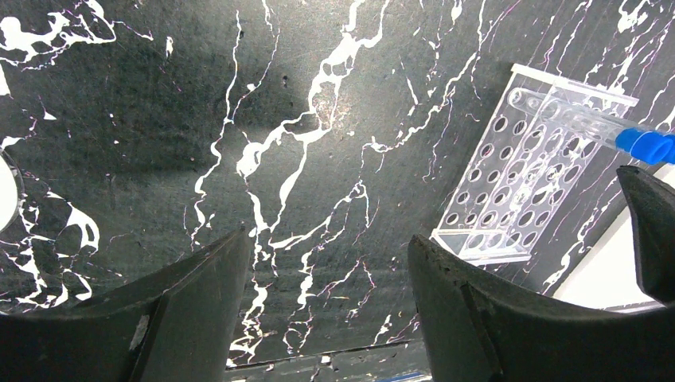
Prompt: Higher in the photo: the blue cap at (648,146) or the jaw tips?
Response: the blue cap at (648,146)

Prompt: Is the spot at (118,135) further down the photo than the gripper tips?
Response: no

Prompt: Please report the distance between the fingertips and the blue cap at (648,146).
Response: 14.8 cm

